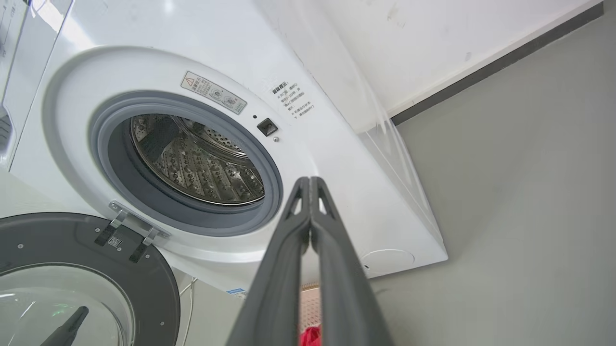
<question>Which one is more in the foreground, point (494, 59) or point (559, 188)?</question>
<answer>point (559, 188)</answer>
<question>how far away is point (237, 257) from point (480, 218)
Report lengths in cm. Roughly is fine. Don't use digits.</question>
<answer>fifty-eight centimetres</answer>
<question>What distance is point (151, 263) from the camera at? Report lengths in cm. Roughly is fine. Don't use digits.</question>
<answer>fifty-two centimetres</answer>
